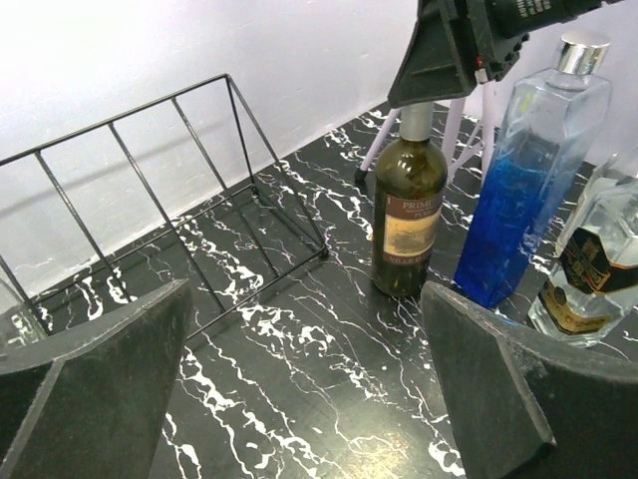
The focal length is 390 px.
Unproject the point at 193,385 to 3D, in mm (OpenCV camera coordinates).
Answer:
(-136, 165, 449)

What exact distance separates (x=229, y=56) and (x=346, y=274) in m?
0.372

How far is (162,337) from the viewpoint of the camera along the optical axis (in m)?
0.121

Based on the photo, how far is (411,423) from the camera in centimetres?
40.5

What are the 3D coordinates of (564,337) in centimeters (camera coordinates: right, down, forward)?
(27.9, 10.5, 42.5)

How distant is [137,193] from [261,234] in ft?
0.658

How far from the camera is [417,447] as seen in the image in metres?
0.389

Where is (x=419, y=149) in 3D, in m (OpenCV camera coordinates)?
(0.101, -0.088, 0.367)

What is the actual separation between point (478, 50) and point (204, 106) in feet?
1.449

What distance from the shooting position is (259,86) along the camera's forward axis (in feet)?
2.127

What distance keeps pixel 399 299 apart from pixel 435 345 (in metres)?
0.386

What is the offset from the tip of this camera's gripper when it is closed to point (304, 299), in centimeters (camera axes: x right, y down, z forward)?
(-0.8, 5.8, 37.1)

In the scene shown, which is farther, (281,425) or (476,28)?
(281,425)

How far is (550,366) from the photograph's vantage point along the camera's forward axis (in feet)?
0.229

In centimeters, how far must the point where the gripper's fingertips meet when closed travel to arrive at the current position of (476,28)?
21.7

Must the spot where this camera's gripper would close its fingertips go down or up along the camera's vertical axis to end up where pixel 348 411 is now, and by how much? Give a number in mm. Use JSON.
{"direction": "down", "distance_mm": 163}

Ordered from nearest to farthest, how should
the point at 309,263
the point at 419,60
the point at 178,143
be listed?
1. the point at 419,60
2. the point at 309,263
3. the point at 178,143

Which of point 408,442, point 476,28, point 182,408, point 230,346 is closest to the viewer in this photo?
point 476,28

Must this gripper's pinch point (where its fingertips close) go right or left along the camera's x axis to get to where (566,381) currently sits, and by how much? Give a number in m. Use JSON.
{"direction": "right", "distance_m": 0.045}

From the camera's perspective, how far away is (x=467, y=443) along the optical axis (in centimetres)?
10.7

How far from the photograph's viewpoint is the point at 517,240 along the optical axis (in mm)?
404

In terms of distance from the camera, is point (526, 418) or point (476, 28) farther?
point (476, 28)

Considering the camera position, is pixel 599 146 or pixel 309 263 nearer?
pixel 309 263

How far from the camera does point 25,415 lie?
0.207 feet

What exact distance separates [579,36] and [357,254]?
1.160ft

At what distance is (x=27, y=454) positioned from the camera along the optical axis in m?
0.067

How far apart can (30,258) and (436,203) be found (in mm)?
542
